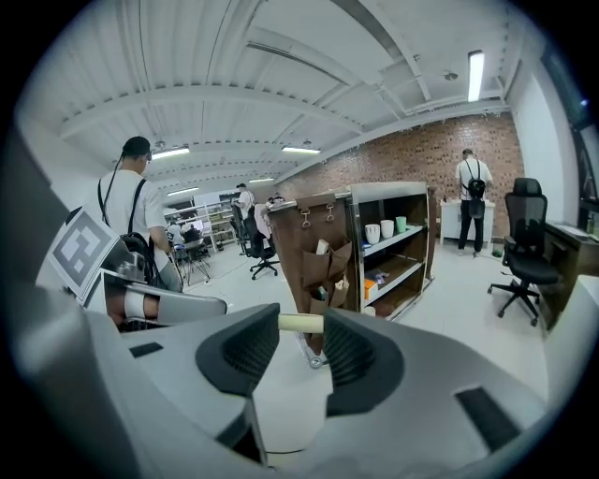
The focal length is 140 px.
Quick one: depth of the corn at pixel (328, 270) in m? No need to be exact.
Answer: I don't see the corn anywhere in the frame.
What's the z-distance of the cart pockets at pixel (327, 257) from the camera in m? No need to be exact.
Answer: 0.5 m.
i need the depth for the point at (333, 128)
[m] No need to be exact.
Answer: I'd estimate 2.9 m.
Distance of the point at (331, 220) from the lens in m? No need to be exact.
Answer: 0.5 m or so.
